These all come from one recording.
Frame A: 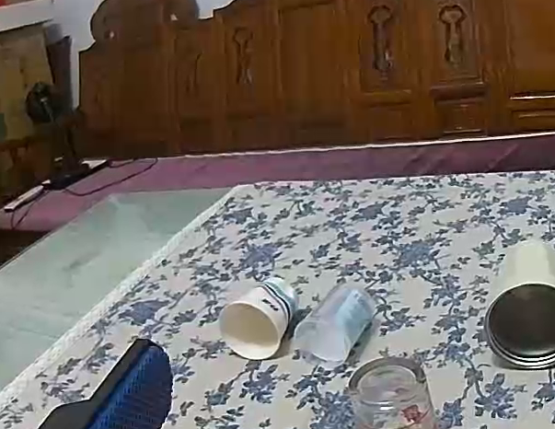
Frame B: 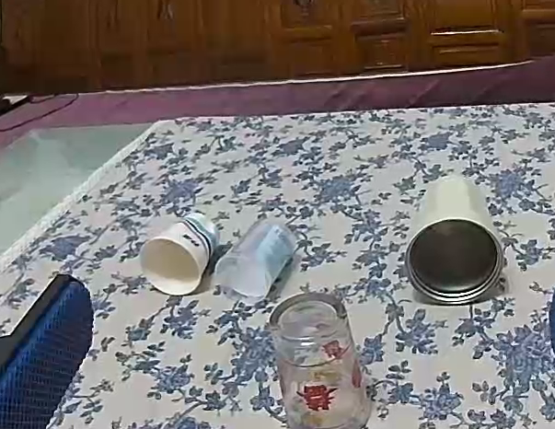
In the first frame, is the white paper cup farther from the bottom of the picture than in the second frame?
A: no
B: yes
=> A
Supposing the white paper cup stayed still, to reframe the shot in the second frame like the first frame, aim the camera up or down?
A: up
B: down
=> A
